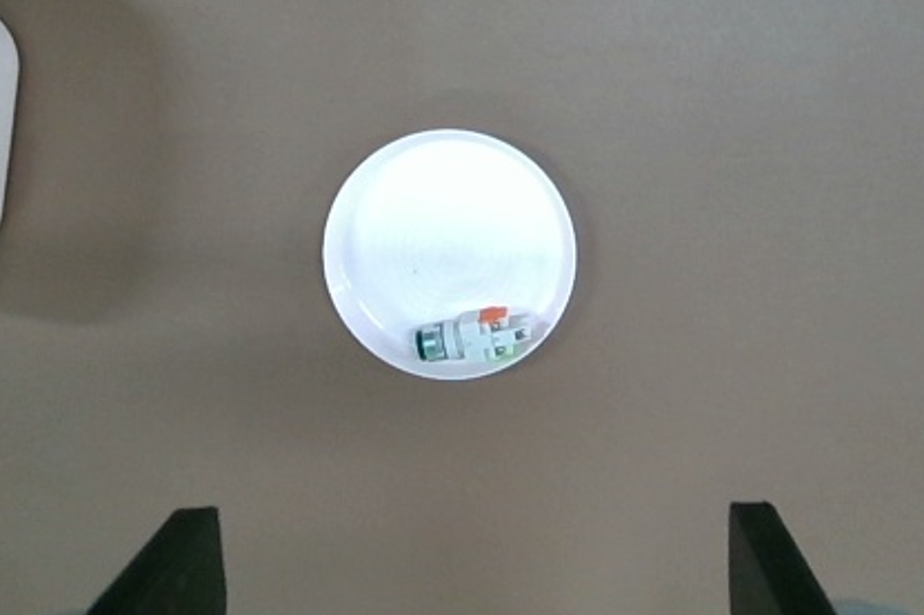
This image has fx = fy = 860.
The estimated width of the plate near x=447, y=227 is 0.185m.
